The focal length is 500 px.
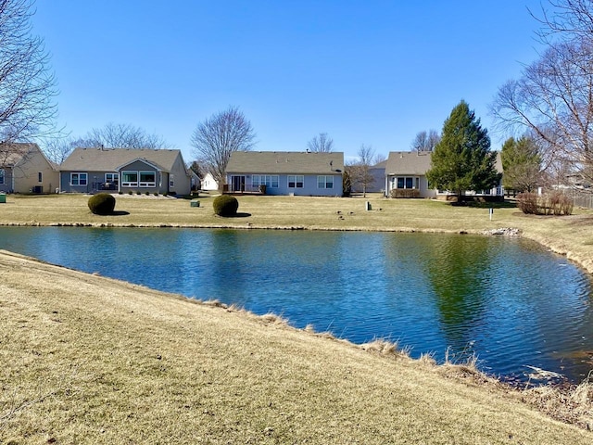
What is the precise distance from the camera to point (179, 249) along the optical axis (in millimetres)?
24484

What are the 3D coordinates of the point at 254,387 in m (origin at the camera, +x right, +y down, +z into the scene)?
(-0.48, 1.87, 5.62)

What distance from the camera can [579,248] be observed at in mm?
24578

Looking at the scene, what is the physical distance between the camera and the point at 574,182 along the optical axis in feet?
60.0

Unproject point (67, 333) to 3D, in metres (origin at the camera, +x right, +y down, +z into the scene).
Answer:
(-2.95, 1.43, 6.42)

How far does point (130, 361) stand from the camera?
19.3ft

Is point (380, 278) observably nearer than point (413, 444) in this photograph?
No

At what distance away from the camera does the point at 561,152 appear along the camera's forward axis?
1683cm

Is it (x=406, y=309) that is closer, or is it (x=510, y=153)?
(x=406, y=309)

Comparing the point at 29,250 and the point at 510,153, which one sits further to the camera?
the point at 510,153

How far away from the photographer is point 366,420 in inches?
204

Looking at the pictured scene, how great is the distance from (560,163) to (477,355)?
10.9 metres

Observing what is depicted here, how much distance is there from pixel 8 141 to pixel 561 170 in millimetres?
17794

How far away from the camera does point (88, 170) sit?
2238 inches

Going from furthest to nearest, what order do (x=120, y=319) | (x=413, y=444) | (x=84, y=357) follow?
(x=120, y=319) → (x=84, y=357) → (x=413, y=444)

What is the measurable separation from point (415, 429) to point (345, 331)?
240 inches

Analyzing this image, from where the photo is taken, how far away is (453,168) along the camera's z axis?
4894cm

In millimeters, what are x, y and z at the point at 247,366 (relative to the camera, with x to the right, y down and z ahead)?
(-613, 1817, 6289)

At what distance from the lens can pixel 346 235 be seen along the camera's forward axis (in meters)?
33.8

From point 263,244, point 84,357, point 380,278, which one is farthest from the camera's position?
point 263,244

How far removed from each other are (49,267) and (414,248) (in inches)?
737

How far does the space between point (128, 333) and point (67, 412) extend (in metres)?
2.23

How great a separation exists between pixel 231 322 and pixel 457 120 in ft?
150
